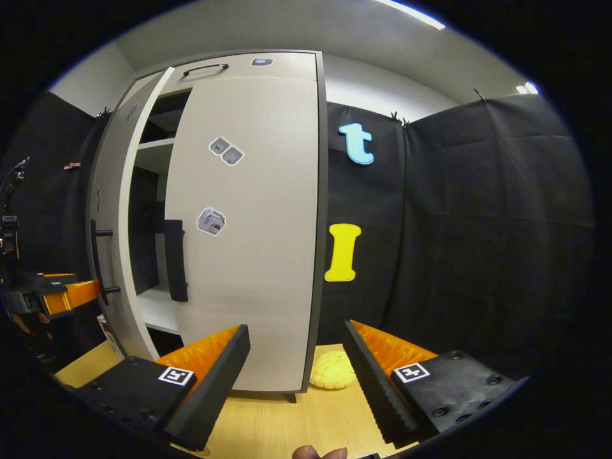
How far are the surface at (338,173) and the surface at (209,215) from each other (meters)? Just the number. 0.85
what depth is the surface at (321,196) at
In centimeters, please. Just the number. 33
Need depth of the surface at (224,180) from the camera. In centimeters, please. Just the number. 30
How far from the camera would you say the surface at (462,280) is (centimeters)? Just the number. 68
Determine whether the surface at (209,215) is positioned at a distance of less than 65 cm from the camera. yes
